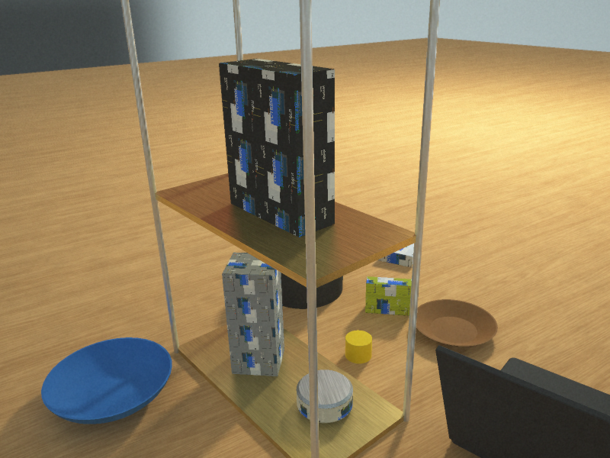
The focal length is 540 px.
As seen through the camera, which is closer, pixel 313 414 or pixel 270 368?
pixel 313 414

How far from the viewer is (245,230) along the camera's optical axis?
69.7cm

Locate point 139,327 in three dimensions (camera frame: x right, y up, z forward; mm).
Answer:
(-320, -191, 1032)

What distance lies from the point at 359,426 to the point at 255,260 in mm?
292

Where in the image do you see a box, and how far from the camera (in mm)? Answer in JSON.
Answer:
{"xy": [253, 315], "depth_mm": 833}

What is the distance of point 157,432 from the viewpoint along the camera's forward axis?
786 mm

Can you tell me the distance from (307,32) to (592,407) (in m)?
0.693

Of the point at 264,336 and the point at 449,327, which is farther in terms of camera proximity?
the point at 449,327

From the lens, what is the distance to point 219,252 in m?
1.322

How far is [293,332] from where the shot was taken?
1.007 meters

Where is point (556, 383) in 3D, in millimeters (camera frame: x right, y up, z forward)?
(396, -244, 844)

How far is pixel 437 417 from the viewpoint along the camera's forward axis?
2.627 feet

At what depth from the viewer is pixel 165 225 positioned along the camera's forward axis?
1.481 meters

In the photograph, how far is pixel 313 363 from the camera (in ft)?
1.994

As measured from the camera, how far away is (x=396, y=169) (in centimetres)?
188.9

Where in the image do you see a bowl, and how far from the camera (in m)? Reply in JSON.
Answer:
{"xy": [107, 380], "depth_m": 0.888}

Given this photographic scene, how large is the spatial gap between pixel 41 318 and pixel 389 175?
46.14 inches

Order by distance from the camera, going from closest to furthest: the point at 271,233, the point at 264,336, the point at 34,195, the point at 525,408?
the point at 525,408, the point at 271,233, the point at 264,336, the point at 34,195

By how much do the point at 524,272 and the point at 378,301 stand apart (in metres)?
0.379
